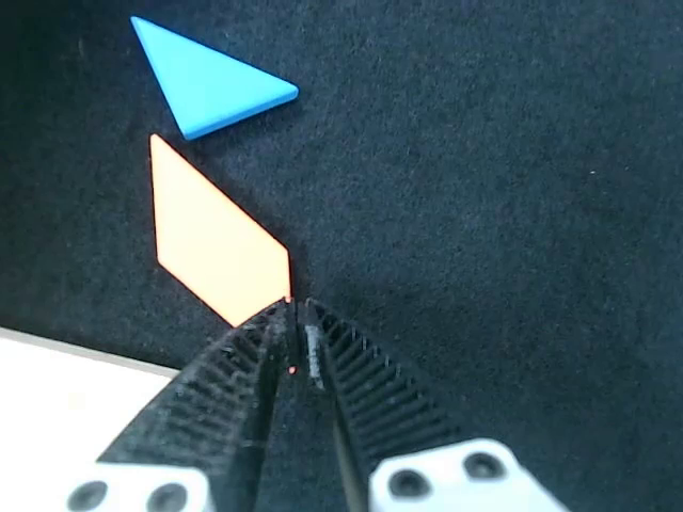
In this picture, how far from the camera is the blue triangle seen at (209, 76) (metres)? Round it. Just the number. 0.14
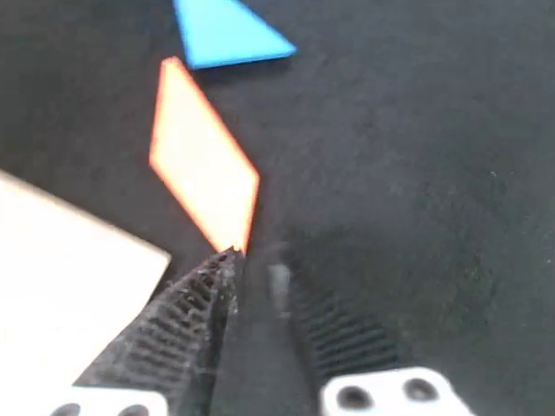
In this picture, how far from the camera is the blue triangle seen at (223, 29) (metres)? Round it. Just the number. 0.14
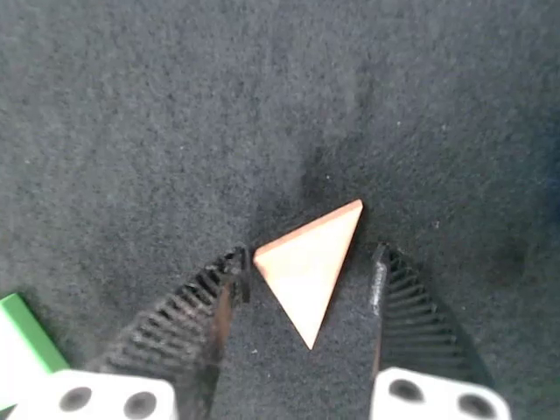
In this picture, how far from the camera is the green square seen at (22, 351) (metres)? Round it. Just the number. 0.14
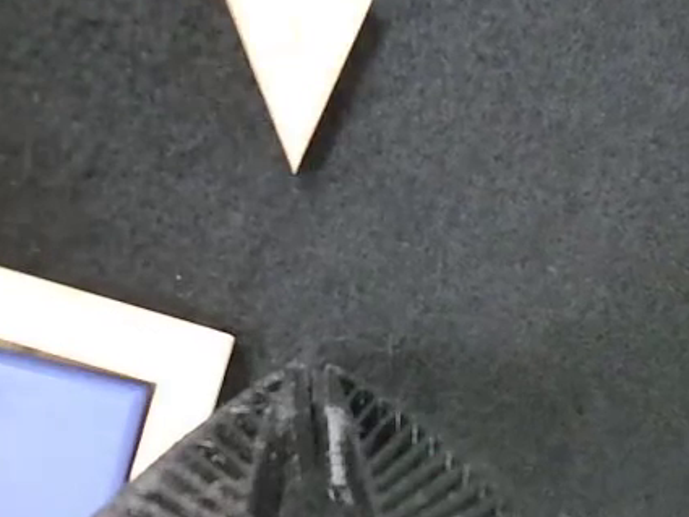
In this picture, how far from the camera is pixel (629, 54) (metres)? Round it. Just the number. 0.14
